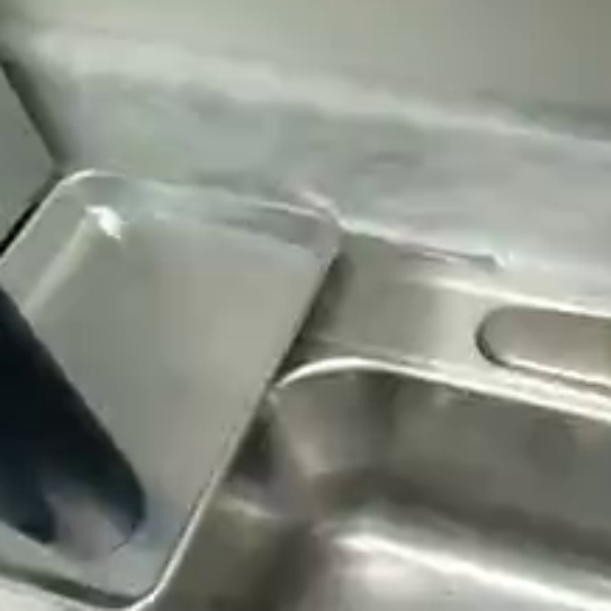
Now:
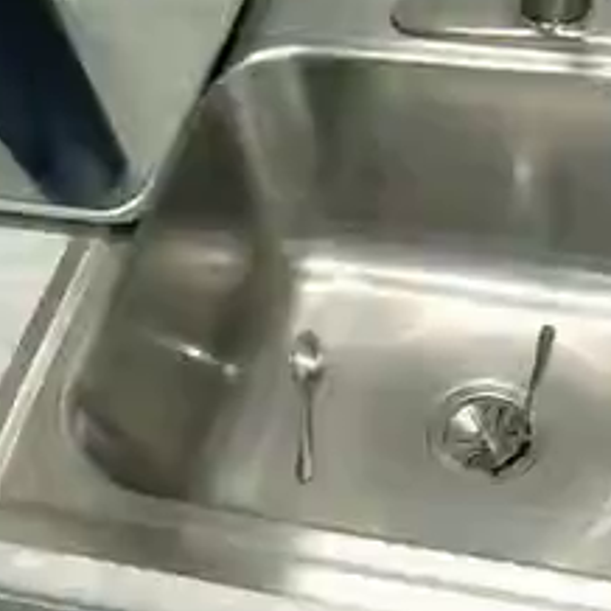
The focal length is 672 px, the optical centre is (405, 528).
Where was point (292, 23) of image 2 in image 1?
[361, 329]
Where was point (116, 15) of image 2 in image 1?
[163, 286]
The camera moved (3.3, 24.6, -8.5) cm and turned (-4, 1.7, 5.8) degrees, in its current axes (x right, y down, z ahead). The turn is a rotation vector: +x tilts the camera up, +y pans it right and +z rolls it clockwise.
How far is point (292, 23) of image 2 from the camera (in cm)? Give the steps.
Match in image 1: (361, 329)
Lens distortion: small
With the camera's turn undone = (361, 329) rotated by (4, -1.7, -5.8) degrees = (317, 283)
Shift in y = 283 − 23 = 260 px
Pixels from centre = 283 − 528 = -245 px
Depth = (focal length × move down − pixels from centre × move ahead) / shift = (672 × 24.6 − (-245) × (-8.5)) / 260 = (16531.2 − 2082.5) / 260 = 14448.7 / 260 = 55.6 cm
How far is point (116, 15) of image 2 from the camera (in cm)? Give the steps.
Match in image 1: (163, 286)
Lens distortion: too large to triangulate
Estimated depth ≈ 56.9 cm
